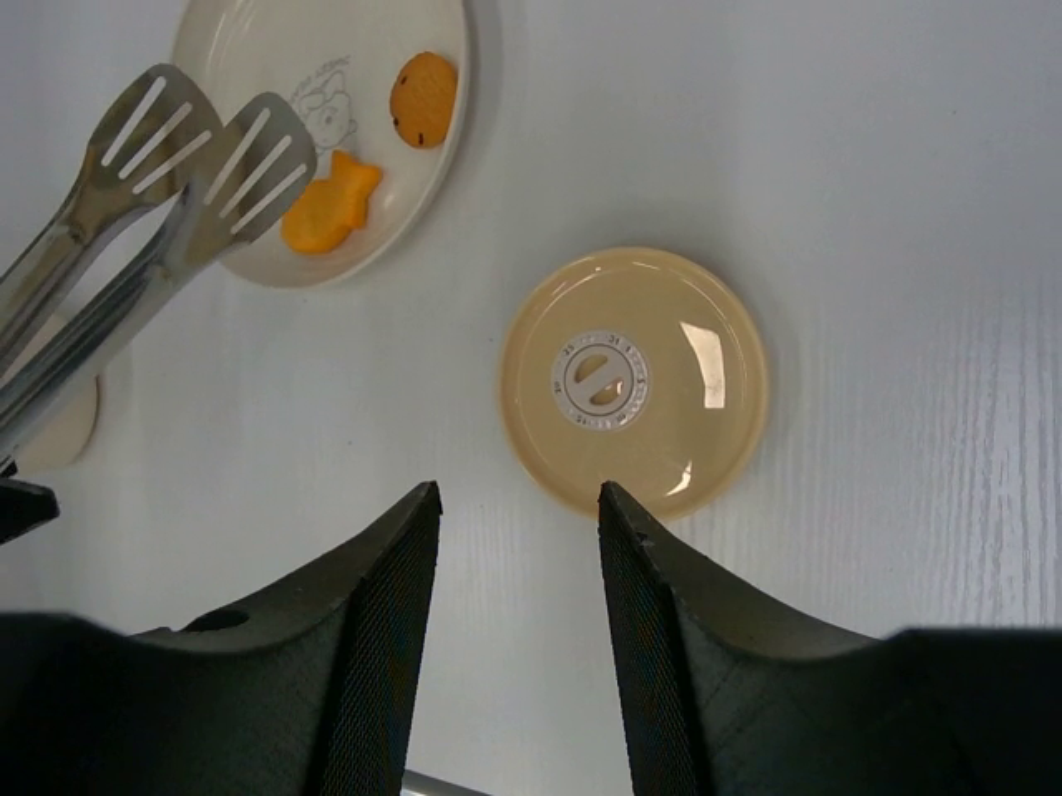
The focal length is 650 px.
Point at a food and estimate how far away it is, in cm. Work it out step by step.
Position in the image: (425, 87)
Opposite edges: (411, 144), (434, 53)
Size in the image = sqrt((434 - 411)^2 + (144 - 53)^2) = 94 px
Actual size: about 4.3 cm
Distance from the camera = focal length * actual size / size in the image = 650 * 4.3 / 94 = 29.7 cm
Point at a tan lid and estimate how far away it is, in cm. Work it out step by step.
Position in the image: (636, 364)
Opposite edges: (502, 375), (767, 388)
Size in the image = sqrt((767 - 502)^2 + (388 - 375)^2) = 265 px
Actual size: about 11.4 cm
Distance from the camera = focal length * actual size / size in the image = 650 * 11.4 / 265 = 28.0 cm
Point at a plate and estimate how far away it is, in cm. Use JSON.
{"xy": [334, 57], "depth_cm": 33.8}
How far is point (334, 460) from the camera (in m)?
0.355
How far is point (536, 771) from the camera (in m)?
0.310
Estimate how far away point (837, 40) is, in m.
0.242
